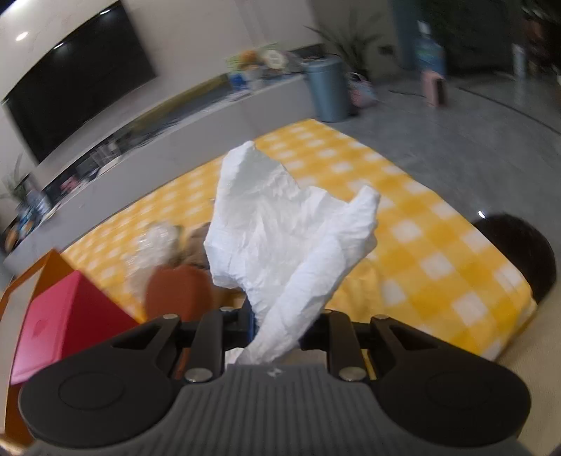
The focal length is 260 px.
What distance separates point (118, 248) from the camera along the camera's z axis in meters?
0.45

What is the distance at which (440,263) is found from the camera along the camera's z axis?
0.745ft

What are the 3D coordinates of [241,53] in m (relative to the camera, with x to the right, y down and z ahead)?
(-0.249, -1.274, 1.499)

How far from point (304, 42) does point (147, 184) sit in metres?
1.55

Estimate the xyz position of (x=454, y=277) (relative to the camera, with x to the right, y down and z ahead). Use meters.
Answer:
(0.172, 0.039, 0.211)

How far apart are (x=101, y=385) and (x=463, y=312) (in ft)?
0.83

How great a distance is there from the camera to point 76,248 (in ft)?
1.76

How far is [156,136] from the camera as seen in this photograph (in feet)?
5.20

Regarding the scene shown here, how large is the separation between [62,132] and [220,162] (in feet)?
5.72

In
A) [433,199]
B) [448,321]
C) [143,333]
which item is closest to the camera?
[143,333]

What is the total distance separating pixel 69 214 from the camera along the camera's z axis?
155.5 cm

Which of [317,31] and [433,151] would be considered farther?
[317,31]

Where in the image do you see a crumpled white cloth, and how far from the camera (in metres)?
(281, 225), 0.116 metres

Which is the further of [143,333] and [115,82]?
[115,82]

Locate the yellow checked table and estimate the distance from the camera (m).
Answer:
(421,225), 0.268 m

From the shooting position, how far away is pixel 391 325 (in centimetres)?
8.3

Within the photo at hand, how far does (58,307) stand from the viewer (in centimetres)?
17.7

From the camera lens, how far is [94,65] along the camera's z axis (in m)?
1.15

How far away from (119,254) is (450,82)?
262.7cm
